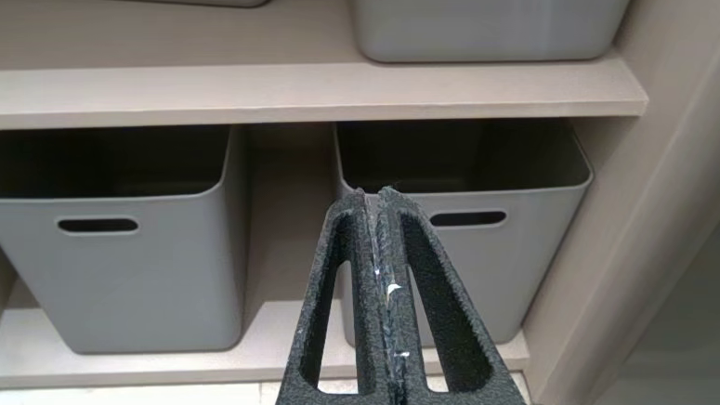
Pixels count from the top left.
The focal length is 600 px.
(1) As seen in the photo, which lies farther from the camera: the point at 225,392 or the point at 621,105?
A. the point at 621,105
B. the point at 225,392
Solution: B
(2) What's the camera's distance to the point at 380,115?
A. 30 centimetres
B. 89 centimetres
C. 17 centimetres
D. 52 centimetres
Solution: D
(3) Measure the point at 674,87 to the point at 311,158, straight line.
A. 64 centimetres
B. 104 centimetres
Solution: A
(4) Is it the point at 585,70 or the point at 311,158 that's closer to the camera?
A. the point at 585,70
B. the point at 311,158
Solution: A
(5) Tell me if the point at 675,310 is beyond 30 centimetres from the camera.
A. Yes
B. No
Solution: A
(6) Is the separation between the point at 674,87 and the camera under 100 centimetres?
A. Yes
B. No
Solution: A
